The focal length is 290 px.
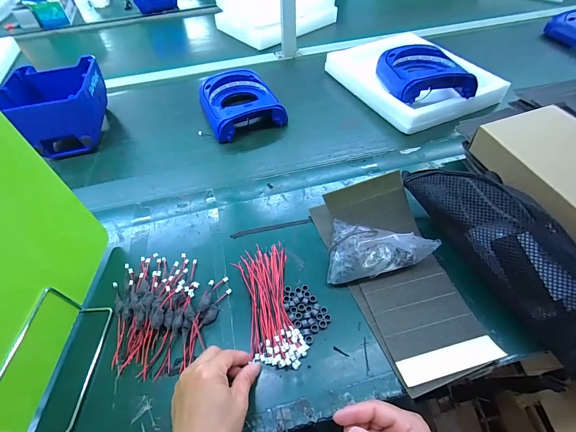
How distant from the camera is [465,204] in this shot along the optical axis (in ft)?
1.296

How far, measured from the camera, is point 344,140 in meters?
0.628

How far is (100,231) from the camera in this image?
1.430 ft

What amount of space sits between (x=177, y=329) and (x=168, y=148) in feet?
1.409

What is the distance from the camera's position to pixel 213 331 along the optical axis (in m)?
0.377

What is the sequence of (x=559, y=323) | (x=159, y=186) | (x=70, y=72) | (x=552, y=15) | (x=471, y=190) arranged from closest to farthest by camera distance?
(x=559, y=323) → (x=471, y=190) → (x=159, y=186) → (x=70, y=72) → (x=552, y=15)

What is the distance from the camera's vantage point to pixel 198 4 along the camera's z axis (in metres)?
1.169

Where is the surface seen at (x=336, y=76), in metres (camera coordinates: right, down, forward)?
(0.128, -0.370, 0.766)

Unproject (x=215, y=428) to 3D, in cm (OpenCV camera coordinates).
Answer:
(-6.7, 19.4, 25.8)

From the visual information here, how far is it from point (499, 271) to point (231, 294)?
0.352m

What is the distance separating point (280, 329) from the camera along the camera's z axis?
1.184ft

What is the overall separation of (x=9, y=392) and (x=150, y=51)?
1.287 metres

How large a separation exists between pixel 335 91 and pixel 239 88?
24.8cm

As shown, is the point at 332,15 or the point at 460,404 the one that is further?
the point at 332,15

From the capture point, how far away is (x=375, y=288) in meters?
0.402

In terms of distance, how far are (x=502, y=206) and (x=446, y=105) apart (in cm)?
34.0

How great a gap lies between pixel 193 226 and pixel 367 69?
1.930ft

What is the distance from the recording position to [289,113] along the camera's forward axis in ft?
2.288

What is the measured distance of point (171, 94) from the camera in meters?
0.751

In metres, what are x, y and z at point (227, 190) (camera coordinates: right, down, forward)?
(-0.116, -0.048, 0.543)

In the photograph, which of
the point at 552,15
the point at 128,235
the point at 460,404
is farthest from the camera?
the point at 552,15

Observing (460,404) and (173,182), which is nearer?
(173,182)

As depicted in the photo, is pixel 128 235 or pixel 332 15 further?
pixel 332 15
